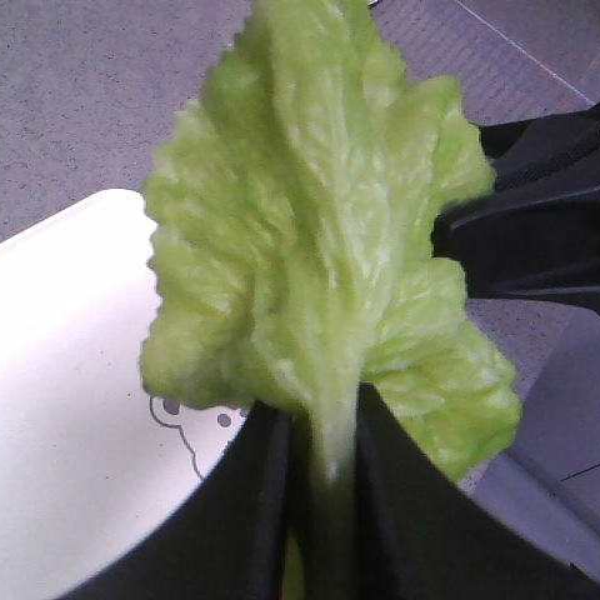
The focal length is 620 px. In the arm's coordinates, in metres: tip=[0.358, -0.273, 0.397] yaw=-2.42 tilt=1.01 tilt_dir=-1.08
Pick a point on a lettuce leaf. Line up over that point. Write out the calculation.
Lettuce leaf: at (299, 186)
Where the gripper would land: (313, 427)
Gap right in the picture ≈ -0.012 m
Gap up in the picture ≈ 0.037 m
Picture right, in the arm's axes = (cos(yaw), sin(yaw)) = (cos(-2.42), sin(-2.42)) = (-0.751, -0.661)
Picture up, in the arm's axes = (-sin(yaw), cos(yaw)) = (0.661, -0.751)
Move = gap right × picture right + gap up × picture up = -0.012 × (-0.751, -0.661) + 0.037 × (0.661, -0.751) = (0.033, -0.020) m
New position = tip + move = (0.358, -0.273) + (0.033, -0.020) = (0.391, -0.293) m
Length of the move = √(0.033² + (-0.020)²) = 0.039 m
Lined up already (within 0.02 m)? 0.039 ≥ 0.02, so no
